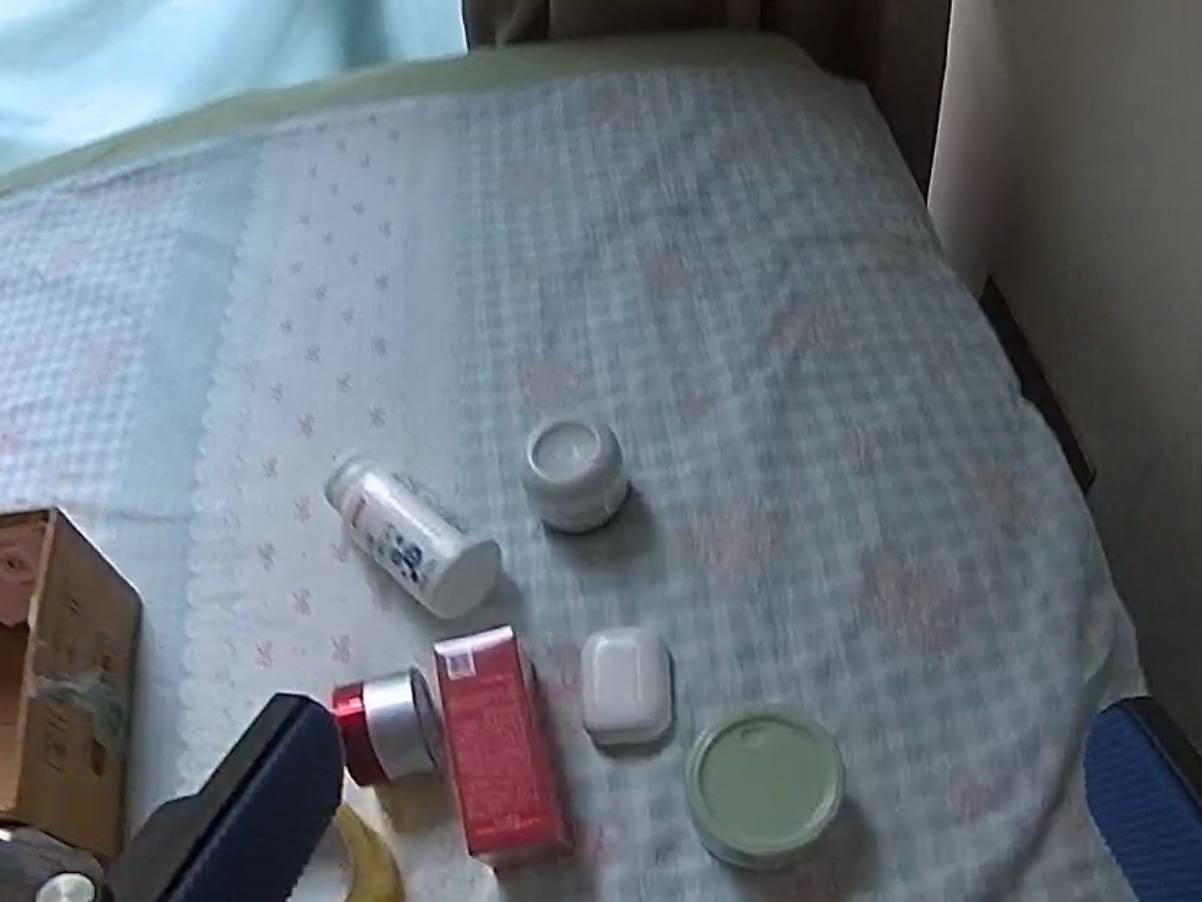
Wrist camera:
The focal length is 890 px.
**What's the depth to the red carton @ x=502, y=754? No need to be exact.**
Depth: 37 cm.

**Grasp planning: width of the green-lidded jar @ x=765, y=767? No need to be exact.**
It's about 7 cm across.

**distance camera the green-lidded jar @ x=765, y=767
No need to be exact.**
It's 36 cm away.

